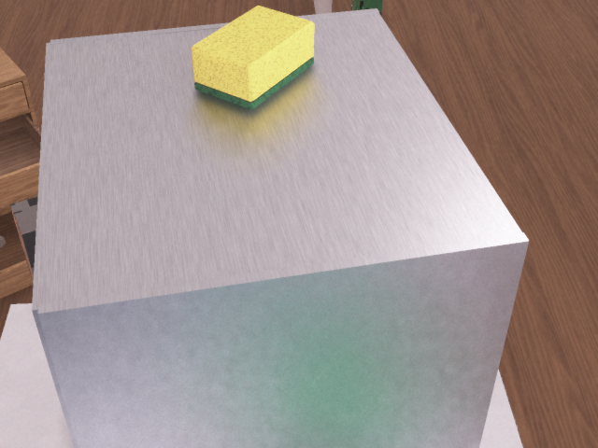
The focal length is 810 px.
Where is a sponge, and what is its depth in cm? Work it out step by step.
Position in the image: (253, 56)
Edges: (200, 91), (311, 22)
Apparent span = √((311 − 200)² + (91 − 22)²) = 131 px
True span ≈ 10.2 cm
Distance = focal length × true span / apparent span = 810 × 10.2 / 131 = 63.1 cm
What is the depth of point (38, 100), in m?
3.162
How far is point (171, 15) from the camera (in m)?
3.729
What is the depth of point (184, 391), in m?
0.509
